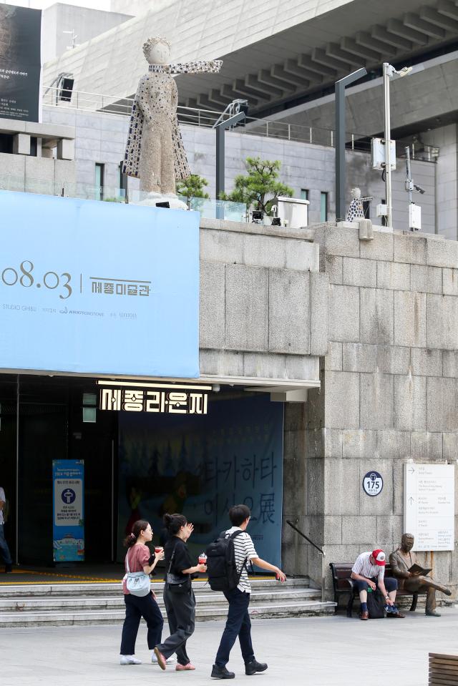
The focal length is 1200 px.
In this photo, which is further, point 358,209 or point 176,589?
point 358,209

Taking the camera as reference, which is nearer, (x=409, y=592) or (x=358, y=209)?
(x=409, y=592)

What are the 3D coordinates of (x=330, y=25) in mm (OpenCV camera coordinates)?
(4245, -13321, 50219)

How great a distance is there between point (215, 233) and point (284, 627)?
6.09 m

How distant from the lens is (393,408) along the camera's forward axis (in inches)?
790

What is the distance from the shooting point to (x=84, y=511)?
82.6 feet

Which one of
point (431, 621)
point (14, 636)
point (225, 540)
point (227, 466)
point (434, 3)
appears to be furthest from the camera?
point (434, 3)

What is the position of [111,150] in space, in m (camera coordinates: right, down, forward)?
(-4.89, -8.05, 50.06)

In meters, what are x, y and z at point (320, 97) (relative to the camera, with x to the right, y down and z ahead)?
(4.22, -11.35, 55.41)

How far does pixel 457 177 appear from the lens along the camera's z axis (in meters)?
54.4

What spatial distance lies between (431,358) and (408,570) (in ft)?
12.1

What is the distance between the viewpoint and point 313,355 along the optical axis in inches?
763

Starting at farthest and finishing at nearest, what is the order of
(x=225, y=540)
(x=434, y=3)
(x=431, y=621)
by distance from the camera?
(x=434, y=3), (x=431, y=621), (x=225, y=540)

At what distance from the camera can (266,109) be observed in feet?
193

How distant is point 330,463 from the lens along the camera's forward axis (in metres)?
19.3

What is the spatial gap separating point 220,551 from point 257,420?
28.7 feet

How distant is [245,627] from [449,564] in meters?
8.87

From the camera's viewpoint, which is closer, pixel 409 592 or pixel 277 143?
pixel 409 592

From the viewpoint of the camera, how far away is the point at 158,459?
24406mm

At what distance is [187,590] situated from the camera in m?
12.7

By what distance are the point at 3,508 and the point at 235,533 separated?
11.0m

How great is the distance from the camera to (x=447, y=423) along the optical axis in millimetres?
20656

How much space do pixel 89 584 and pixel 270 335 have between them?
15.6 feet
